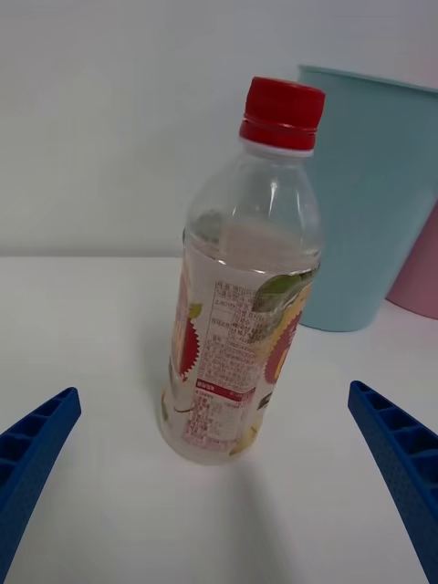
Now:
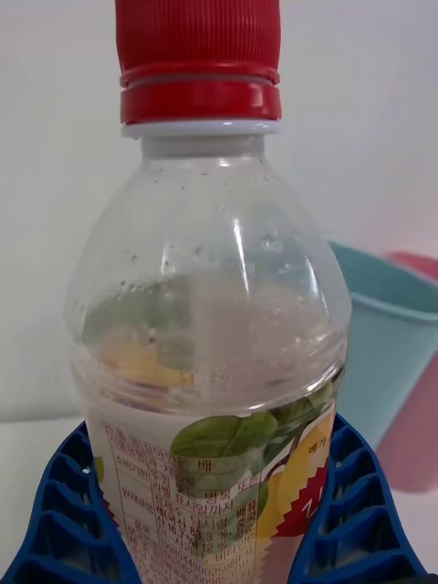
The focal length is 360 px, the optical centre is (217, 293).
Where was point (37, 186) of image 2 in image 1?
[113, 26]
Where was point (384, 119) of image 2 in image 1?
out of view
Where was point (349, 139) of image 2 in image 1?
out of view
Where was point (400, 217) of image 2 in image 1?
out of view
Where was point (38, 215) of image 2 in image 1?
[115, 56]
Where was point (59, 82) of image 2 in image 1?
out of view
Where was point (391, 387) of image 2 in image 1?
[420, 171]
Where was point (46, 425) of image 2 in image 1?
[128, 258]
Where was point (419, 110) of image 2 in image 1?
out of view
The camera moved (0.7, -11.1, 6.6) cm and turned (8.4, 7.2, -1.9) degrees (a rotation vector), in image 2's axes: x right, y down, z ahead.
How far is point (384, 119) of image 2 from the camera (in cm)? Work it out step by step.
Match in image 1: out of view, so can't triangulate
Estimated depth ≈ 33.9 cm
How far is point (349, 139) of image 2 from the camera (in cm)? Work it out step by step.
Match in image 1: out of view, so can't triangulate
Estimated depth ≈ 33.4 cm
